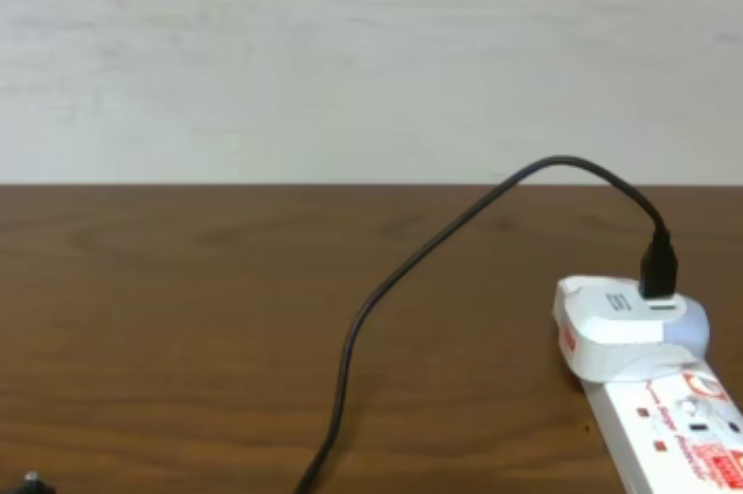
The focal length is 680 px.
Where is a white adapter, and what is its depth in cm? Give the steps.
Position in the image: (685, 444)
Opposite edges: (612, 455), (731, 403)
Apparent size = sqrt((731 - 612)**2 + (455 - 403)**2) = 130 px
Actual size ~ 6.2 cm
Depth = focal length * actual size / apparent size = 680 * 6.2 / 130 = 32.4 cm
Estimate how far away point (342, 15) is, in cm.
54.3
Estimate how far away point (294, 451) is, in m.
0.335
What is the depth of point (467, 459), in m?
0.330
